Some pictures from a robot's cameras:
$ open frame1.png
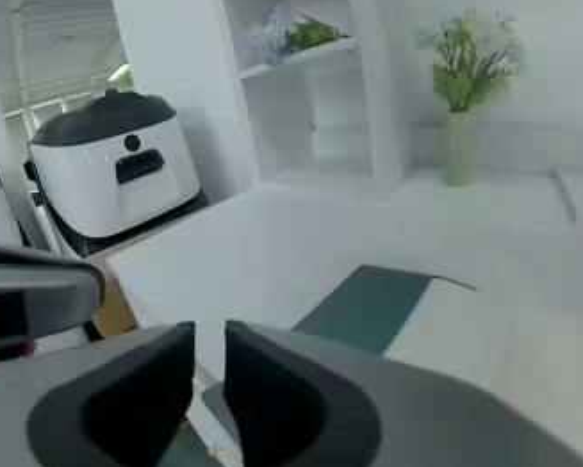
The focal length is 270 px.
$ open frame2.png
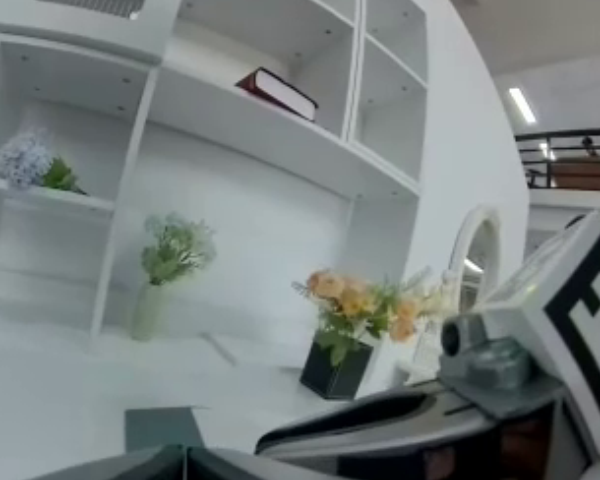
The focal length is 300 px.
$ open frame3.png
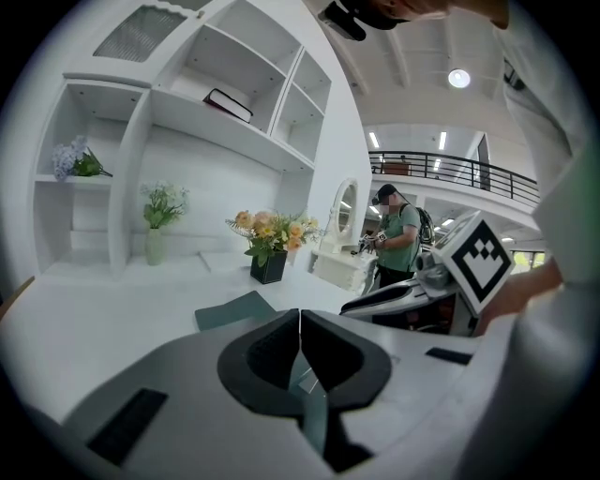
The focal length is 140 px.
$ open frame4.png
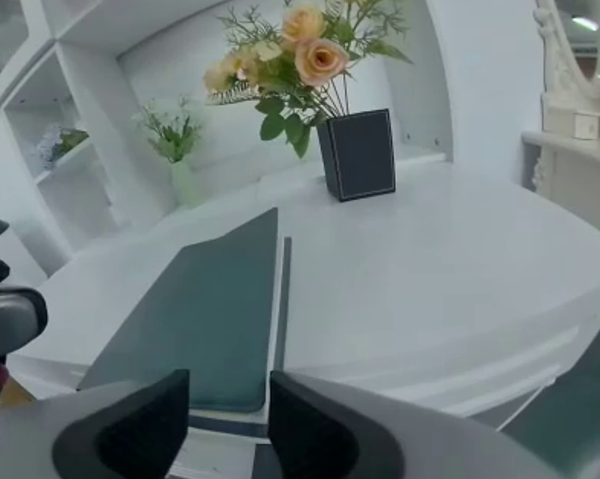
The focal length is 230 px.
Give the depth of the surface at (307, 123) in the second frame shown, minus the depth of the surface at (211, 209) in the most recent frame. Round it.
5 inches
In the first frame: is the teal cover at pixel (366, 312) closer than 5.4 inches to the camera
no
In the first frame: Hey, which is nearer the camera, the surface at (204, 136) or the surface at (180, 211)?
the surface at (180, 211)
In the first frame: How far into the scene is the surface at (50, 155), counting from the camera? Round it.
about 22 inches
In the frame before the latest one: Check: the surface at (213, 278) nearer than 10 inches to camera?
no
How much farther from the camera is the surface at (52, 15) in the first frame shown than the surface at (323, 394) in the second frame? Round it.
37 inches
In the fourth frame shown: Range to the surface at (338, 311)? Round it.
about 7 inches
